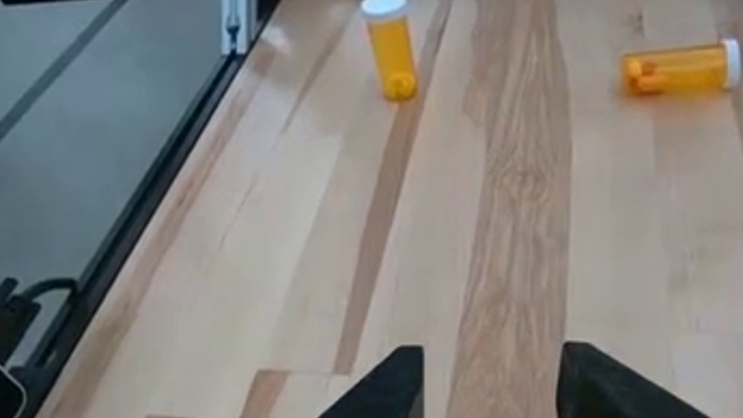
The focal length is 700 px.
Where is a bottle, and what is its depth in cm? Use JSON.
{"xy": [683, 70], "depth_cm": 39.5}
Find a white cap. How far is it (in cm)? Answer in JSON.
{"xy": [386, 5], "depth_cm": 40.4}
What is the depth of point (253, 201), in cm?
39.7
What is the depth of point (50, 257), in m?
1.629
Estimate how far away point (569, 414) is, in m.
0.096
